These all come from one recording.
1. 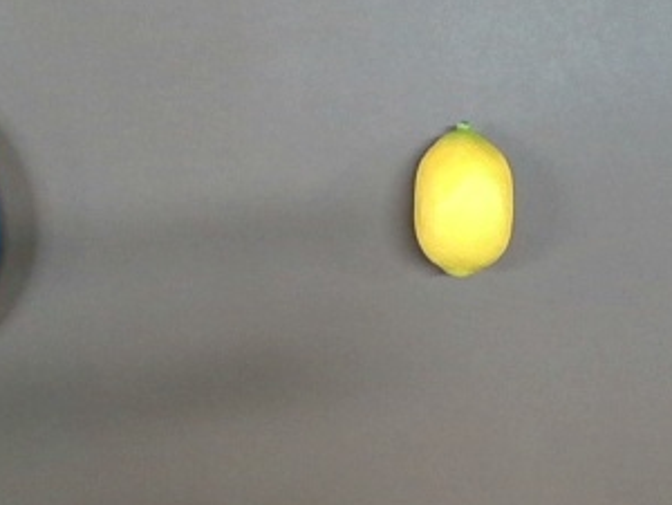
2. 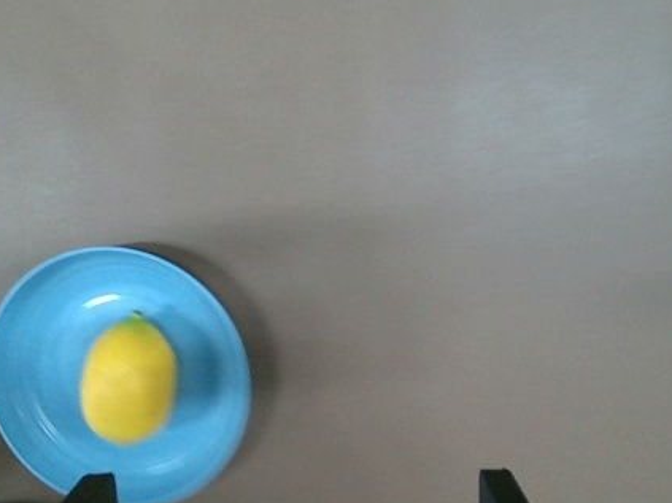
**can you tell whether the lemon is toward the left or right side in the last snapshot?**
Left.

